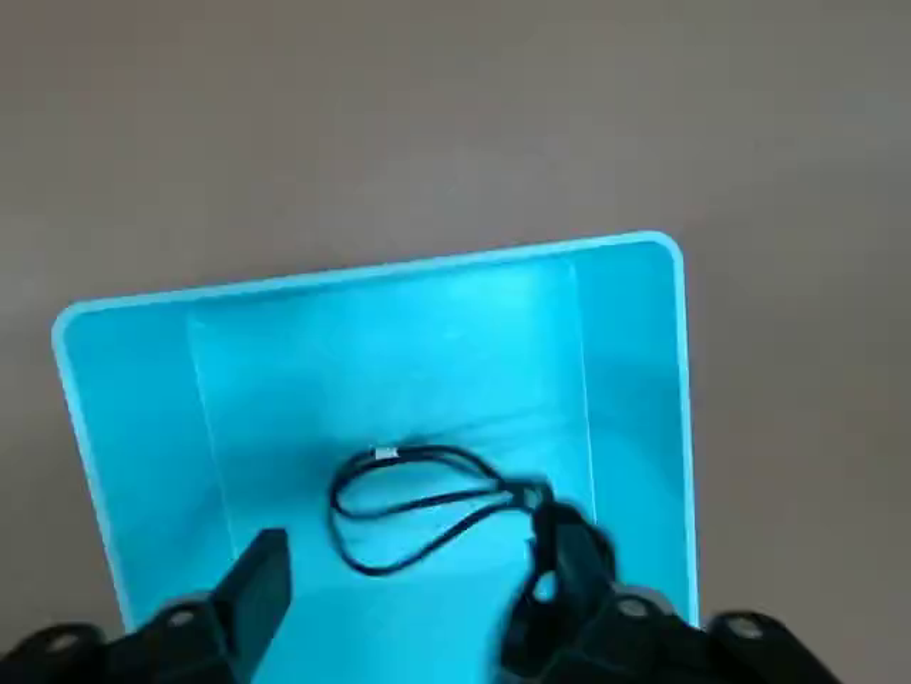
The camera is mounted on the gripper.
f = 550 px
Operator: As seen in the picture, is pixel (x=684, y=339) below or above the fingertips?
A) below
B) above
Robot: B) above
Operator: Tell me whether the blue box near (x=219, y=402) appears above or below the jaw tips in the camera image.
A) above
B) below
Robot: A) above
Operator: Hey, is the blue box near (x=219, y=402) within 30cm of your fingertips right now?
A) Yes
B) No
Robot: A) Yes
